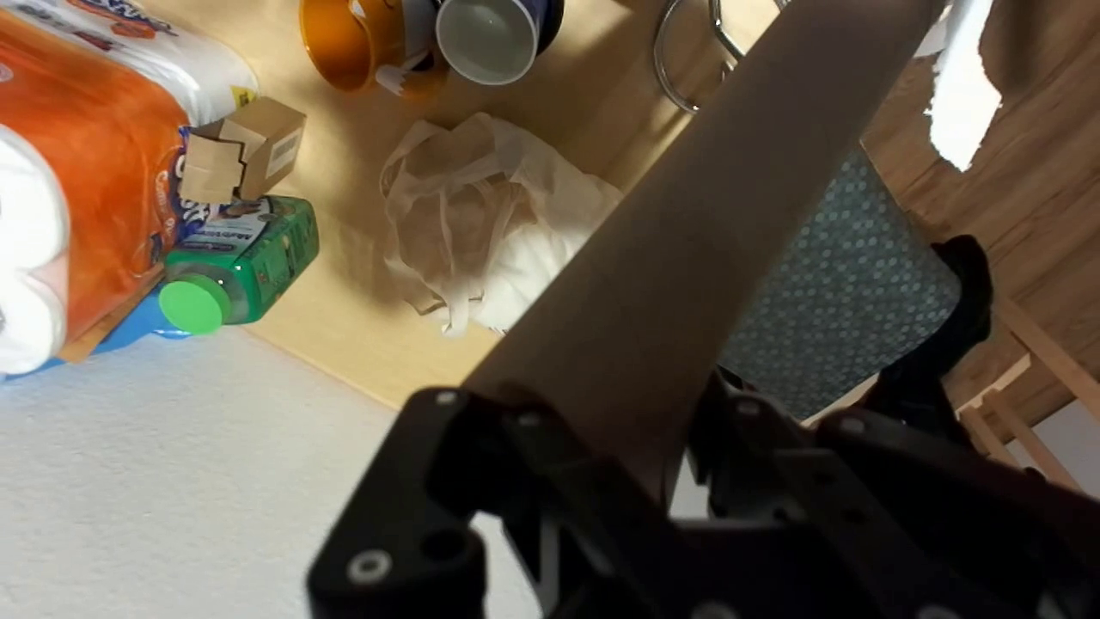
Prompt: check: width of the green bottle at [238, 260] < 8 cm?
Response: no

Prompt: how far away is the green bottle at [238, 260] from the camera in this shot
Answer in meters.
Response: Its depth is about 0.605 m.

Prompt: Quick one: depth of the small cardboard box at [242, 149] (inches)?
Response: 23.4 in or so.

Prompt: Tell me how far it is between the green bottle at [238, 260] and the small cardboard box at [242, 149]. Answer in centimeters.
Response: roughly 10.5 cm

